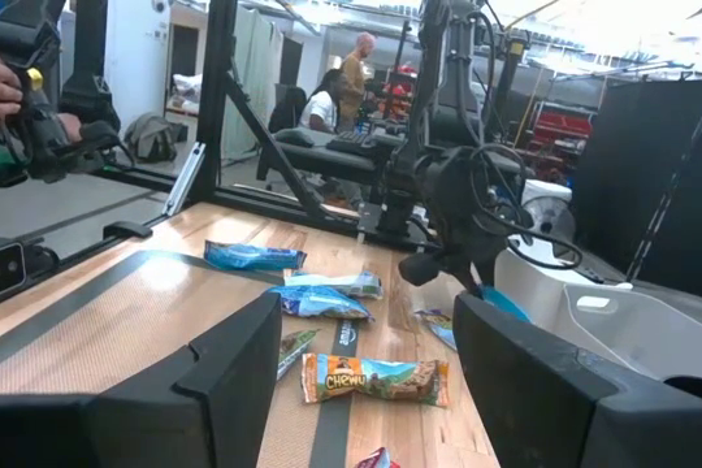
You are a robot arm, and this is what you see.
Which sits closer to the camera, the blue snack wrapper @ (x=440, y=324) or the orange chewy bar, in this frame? The orange chewy bar
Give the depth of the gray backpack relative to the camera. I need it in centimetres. Approximately 445.1 cm
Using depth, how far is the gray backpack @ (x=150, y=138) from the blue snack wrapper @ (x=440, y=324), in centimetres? Approximately 457.3 cm
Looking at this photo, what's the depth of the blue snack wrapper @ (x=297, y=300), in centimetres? Approximately 46.6 cm
